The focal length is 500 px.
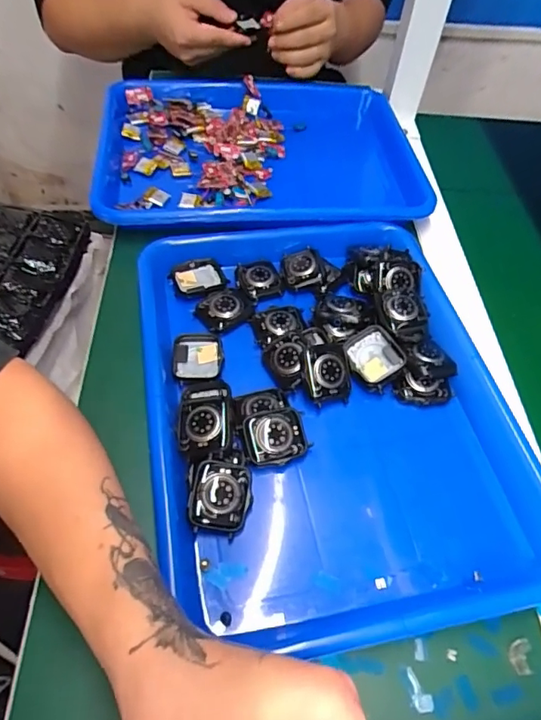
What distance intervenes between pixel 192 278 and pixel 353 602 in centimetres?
28.5

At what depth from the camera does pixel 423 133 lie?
0.681 metres

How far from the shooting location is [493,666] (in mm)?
285

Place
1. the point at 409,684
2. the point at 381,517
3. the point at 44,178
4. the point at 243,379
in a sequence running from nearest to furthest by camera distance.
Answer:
the point at 409,684, the point at 381,517, the point at 243,379, the point at 44,178

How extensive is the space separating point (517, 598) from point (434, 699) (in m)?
0.072

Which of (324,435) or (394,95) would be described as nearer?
(324,435)

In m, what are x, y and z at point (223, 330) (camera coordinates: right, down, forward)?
(-0.039, -0.024, 0.408)

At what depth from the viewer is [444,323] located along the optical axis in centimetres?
40.6

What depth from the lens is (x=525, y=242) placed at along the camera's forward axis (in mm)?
836

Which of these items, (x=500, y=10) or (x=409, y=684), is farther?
(x=500, y=10)

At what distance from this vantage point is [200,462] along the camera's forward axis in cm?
32.4

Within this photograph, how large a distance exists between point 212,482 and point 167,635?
4.58 inches

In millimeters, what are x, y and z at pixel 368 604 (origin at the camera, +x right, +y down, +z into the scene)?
(58, 145, 295)

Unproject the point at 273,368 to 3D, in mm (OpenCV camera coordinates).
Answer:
(3, 7, 381)

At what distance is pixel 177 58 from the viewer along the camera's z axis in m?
0.660

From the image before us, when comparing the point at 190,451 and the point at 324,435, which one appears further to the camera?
the point at 324,435

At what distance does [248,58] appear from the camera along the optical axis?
2.119ft

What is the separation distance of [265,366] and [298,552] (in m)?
0.139

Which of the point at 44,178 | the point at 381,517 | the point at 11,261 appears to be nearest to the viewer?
the point at 381,517

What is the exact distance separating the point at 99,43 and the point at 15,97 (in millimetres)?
560

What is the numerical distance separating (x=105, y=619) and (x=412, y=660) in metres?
0.178

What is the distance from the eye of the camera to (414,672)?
28.0 centimetres

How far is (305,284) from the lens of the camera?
43.7 centimetres
